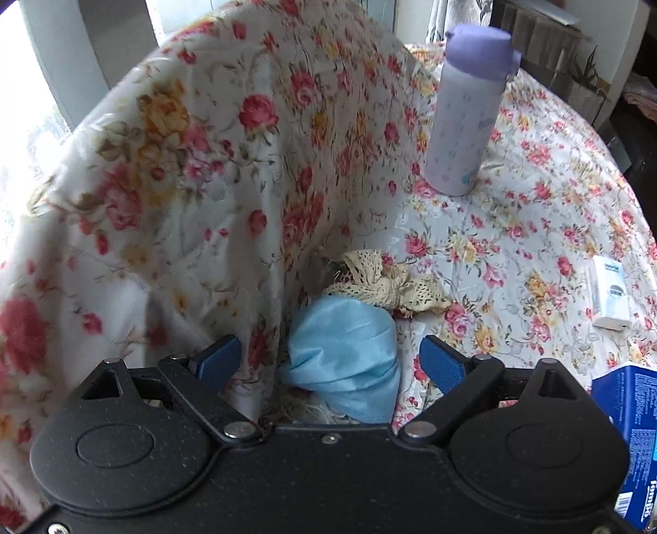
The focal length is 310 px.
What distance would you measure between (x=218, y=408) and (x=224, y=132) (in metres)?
0.126

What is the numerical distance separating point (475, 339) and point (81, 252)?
0.267m

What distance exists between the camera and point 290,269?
8.11 inches

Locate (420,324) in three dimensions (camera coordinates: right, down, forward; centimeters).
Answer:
(7.2, 4.6, 24.0)

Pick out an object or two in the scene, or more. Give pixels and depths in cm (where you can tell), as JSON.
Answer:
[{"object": "small white box", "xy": [609, 292]}, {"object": "floral cloth", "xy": [197, 172], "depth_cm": 12.7}, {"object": "crumpled light-blue face mask", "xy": [349, 361], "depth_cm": 19.2}, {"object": "cream lace doily", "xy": [385, 284]}, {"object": "lilac bottle", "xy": [467, 110], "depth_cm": 22.4}, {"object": "floral tablecloth", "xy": [513, 230], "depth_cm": 28.5}]

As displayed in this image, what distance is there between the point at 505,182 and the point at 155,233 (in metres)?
0.362

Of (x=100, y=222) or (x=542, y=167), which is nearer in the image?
(x=100, y=222)

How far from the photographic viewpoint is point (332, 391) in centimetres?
18.6

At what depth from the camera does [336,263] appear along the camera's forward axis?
0.243m

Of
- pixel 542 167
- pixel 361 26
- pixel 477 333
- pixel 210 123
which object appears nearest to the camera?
pixel 210 123

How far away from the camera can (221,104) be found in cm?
13.3

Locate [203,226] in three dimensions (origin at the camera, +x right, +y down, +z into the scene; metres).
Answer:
(-0.058, -0.019, 0.132)

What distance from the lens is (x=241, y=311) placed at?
0.149 meters

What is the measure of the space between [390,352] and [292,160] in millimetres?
140

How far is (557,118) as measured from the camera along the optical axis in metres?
0.409

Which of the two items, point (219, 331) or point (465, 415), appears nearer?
point (465, 415)

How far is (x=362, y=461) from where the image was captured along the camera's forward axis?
0.053 meters

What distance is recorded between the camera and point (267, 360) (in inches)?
6.71
